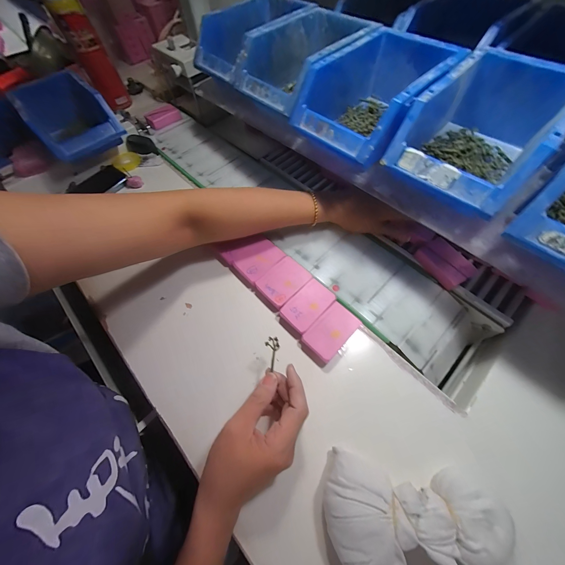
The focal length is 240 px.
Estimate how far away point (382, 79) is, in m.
0.27
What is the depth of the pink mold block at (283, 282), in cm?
34.7
